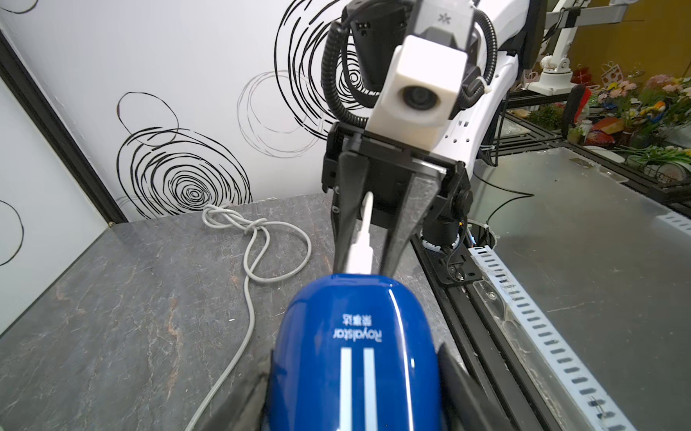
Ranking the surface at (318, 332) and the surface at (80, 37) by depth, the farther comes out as the surface at (80, 37).
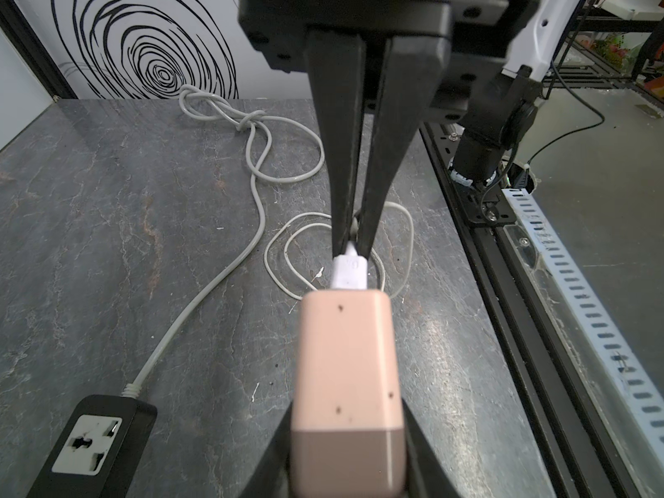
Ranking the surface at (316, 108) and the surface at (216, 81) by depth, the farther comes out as the surface at (216, 81).
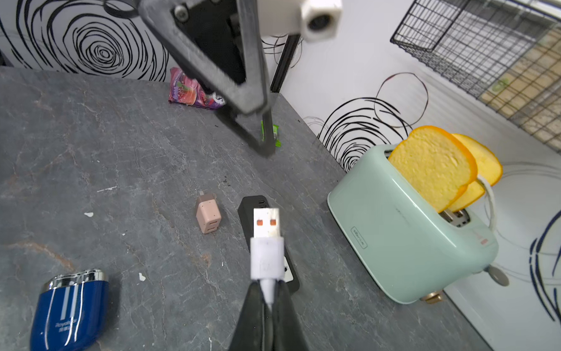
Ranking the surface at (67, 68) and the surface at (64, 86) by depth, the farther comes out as the surface at (67, 68).
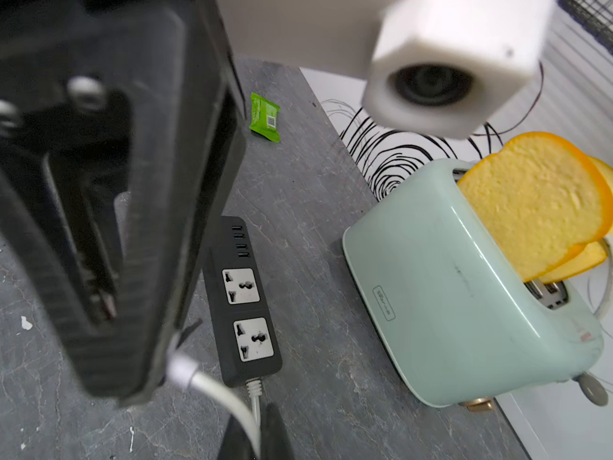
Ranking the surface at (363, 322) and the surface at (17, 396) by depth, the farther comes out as the surface at (363, 322).
